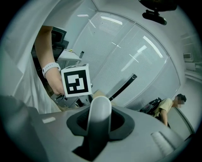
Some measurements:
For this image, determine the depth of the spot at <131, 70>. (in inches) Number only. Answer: 37.3
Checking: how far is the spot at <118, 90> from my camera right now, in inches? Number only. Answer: 33.0
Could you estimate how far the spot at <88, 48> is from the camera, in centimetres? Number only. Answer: 107.3
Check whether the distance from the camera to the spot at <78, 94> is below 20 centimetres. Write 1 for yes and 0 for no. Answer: 1
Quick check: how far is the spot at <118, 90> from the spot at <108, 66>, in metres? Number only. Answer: 0.585
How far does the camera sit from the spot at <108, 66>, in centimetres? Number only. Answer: 107.2
